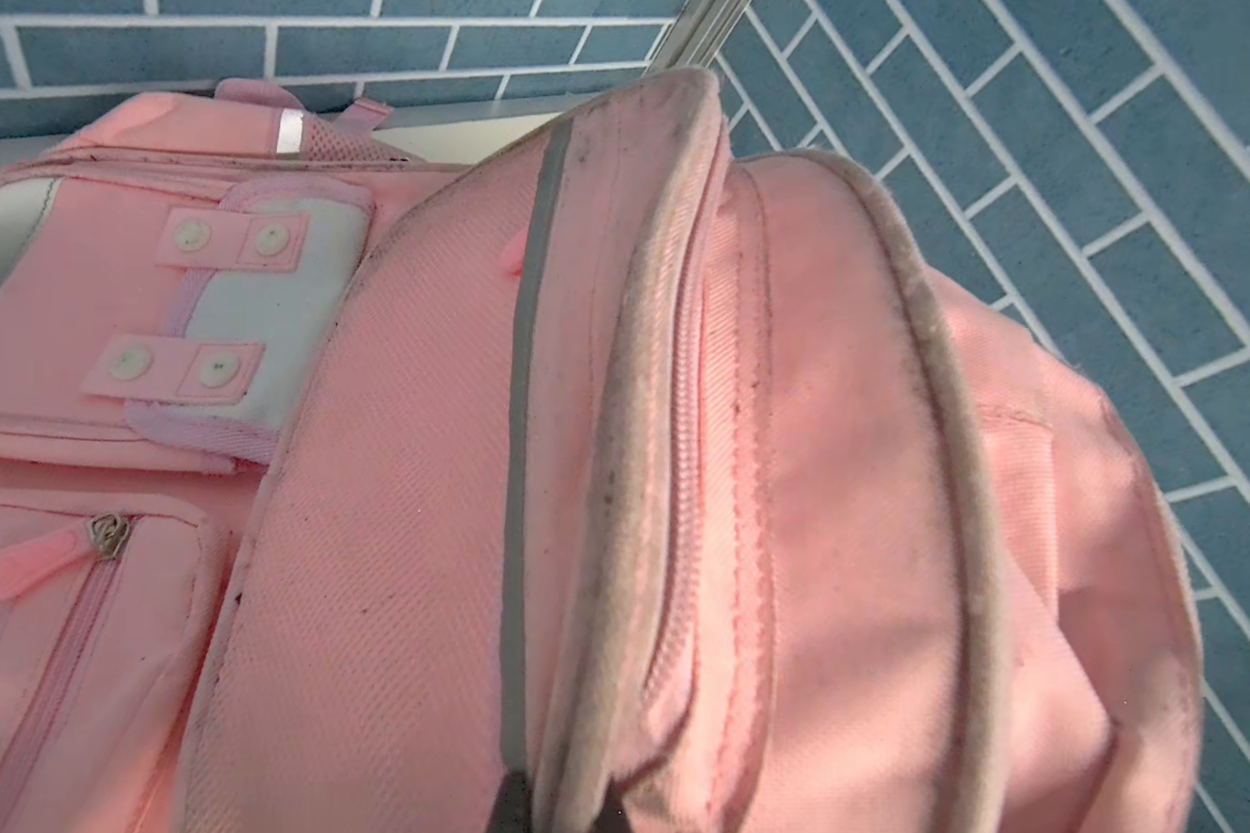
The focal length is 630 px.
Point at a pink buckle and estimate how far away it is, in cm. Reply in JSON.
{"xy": [176, 370], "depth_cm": 26.4}
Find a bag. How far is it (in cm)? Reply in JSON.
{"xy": [773, 531], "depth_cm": 10.4}
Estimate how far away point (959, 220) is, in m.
0.462
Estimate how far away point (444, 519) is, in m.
0.137
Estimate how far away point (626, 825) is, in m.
0.080
